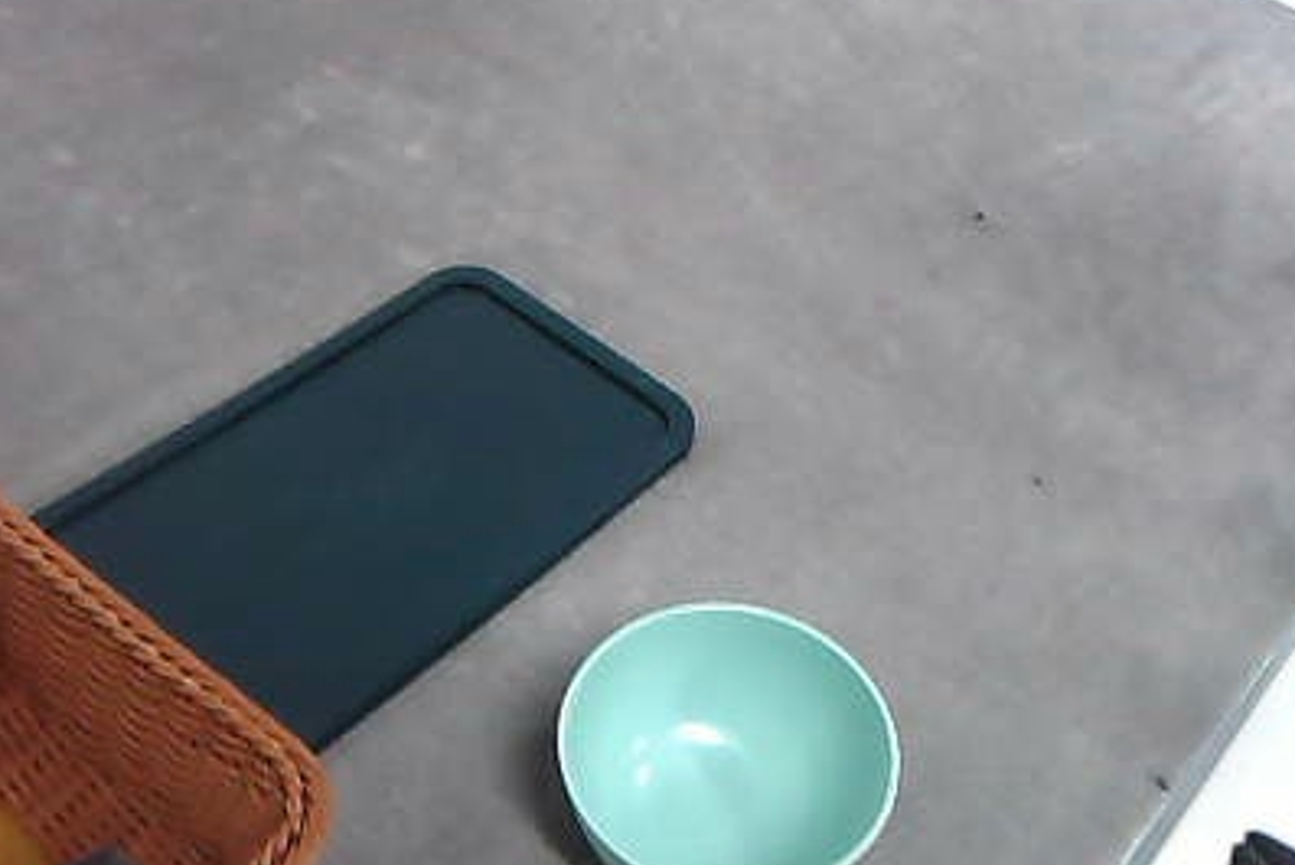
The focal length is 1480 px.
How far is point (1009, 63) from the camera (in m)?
0.93
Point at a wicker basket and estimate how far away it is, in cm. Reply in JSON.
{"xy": [83, 719], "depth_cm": 53.0}
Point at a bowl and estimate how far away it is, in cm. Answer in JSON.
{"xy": [725, 745], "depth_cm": 56.7}
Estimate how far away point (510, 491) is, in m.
0.65
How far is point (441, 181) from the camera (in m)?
0.79
